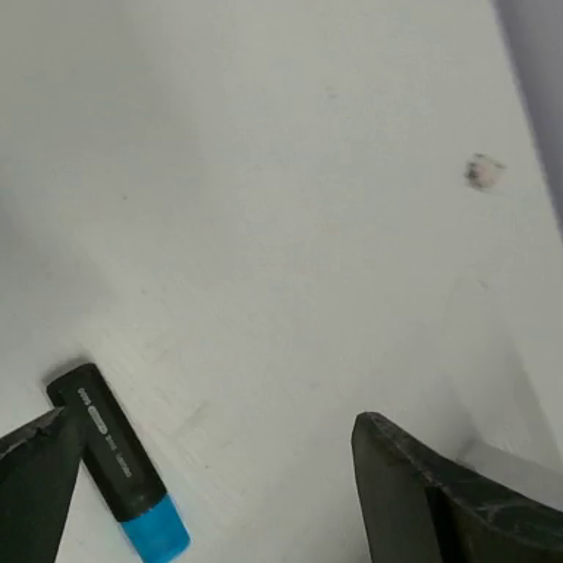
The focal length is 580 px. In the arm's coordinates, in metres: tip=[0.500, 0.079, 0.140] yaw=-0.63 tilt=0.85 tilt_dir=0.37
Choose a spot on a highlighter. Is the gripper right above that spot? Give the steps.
Highlighter: at (118, 469)
Spot straight below the gripper: (83, 350)
Offset right in the image ≈ 0.009 m
Offset up in the image ≈ -0.052 m
Image right, in the arm's axes = (cos(yaw), sin(yaw)) = (cos(-0.63), sin(-0.63)) = (0.808, -0.589)
Image up, in the arm's axes = (-sin(yaw), cos(yaw)) = (0.589, 0.808)
Move = offset right × image right + offset up × image up = 0.009 × (0.808, -0.589) + (-0.052) × (0.589, 0.808) = (-0.023, -0.047) m
Goal = tip + move = (0.500, 0.079) + (-0.023, -0.047) = (0.477, 0.032) m
Distance to move = √((-0.023)² + (-0.047)²) = 0.052 m
Lined up (within 0.02 m)? 0.052 ≥ 0.02, so no
